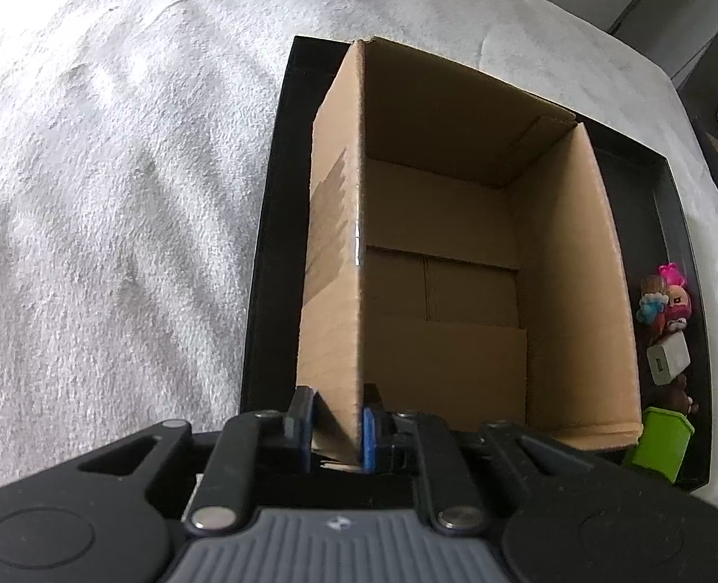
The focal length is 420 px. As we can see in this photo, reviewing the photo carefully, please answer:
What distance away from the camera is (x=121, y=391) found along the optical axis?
202mm

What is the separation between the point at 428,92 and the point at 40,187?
25.9 centimetres

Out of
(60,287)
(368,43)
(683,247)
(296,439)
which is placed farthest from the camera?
(683,247)

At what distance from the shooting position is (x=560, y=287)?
22.7cm

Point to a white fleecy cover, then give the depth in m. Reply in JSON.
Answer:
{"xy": [61, 200], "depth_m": 0.225}

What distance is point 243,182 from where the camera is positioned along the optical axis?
0.259m

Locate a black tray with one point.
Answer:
(267, 234)

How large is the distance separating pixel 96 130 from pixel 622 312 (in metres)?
0.354

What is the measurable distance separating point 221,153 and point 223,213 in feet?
0.159

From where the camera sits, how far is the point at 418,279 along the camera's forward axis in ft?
0.803

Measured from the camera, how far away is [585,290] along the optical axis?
0.209 m

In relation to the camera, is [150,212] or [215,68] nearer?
[150,212]

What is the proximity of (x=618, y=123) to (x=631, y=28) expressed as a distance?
4.343ft

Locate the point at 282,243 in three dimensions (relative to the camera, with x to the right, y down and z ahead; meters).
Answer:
(-0.045, -0.028, 0.245)

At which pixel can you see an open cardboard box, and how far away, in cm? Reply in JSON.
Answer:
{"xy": [457, 268], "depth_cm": 25.5}

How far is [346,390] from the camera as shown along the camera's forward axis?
0.435ft

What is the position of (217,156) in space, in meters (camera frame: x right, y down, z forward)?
(-0.094, -0.091, 0.262)

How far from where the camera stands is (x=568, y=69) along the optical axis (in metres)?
0.430

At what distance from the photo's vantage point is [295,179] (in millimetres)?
262

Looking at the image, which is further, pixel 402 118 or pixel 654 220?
pixel 654 220
